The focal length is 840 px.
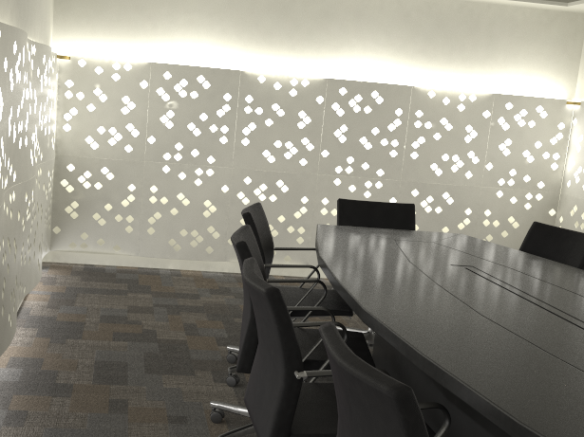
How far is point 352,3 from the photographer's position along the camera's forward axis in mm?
5884

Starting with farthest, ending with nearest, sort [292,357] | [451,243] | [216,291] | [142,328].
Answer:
1. [216,291]
2. [142,328]
3. [451,243]
4. [292,357]

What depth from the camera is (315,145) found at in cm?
583

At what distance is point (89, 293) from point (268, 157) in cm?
158

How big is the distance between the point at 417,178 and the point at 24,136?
120 inches

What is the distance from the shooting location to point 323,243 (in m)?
3.51

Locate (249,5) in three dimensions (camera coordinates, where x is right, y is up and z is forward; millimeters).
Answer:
(-292, 1437, 5750)

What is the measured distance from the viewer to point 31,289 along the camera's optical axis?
4455 mm

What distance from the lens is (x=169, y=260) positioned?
5.89 m

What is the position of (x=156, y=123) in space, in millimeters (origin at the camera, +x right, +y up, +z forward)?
(-906, 633, 5603)

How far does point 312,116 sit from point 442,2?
121cm

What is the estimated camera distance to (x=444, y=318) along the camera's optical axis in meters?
2.38

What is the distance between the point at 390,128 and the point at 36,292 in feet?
8.95

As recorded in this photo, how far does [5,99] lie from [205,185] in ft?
8.80

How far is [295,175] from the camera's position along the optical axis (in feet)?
19.1

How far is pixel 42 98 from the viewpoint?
446cm

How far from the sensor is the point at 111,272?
5.60 metres

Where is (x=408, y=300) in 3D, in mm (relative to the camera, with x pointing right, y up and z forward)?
(351, -248, 2568)

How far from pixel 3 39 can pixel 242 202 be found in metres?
2.90

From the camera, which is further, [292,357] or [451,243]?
[451,243]

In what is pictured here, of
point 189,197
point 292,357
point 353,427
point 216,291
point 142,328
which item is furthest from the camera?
point 189,197

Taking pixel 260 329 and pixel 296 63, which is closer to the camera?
pixel 260 329
